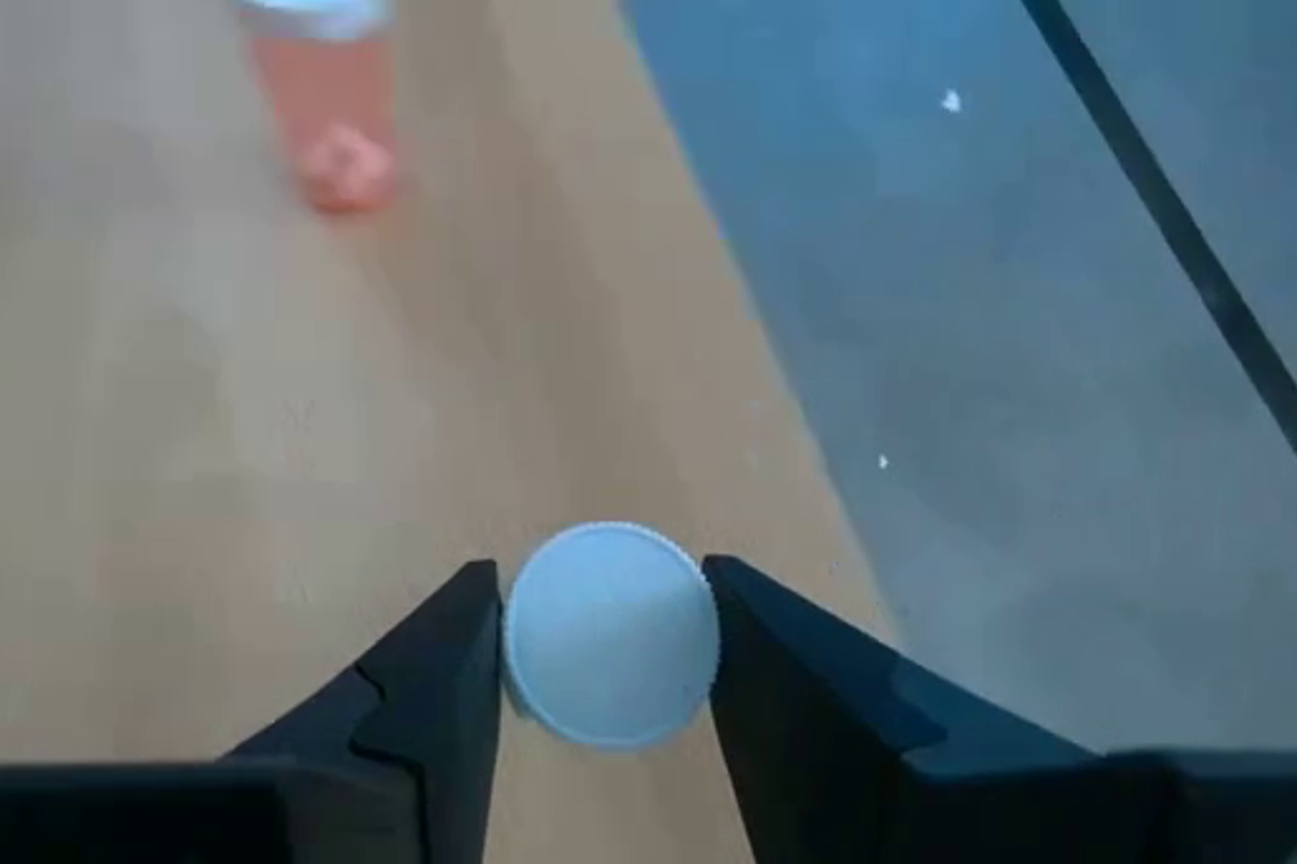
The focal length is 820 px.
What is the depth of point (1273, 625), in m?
1.230
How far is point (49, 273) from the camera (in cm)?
17.2
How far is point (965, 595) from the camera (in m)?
1.192
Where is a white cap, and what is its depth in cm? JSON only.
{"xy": [608, 605], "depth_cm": 9.5}
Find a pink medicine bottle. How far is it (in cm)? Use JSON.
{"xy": [318, 36], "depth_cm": 13.2}
